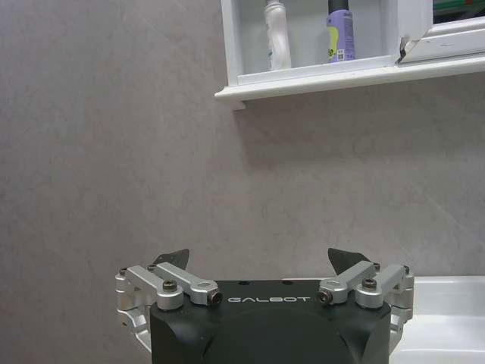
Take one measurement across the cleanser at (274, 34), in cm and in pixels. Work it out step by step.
True size ~ 3.6 cm
Edges: (267, 35), (287, 33)
Apparent size = sqrt((287 - 267)**2 + (35 - 33)**2) = 20 px
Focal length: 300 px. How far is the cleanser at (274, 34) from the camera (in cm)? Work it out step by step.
Distance = focal length * true size / apparent size = 300 * 3.6 / 20 = 54.0 cm
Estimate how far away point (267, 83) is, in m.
0.49
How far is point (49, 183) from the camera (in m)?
0.73
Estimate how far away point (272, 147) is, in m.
0.62
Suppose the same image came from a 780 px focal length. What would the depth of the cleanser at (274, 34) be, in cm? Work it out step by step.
Distance = focal length * true size / apparent size = 780 * 3.6 / 20 = 140.4 cm
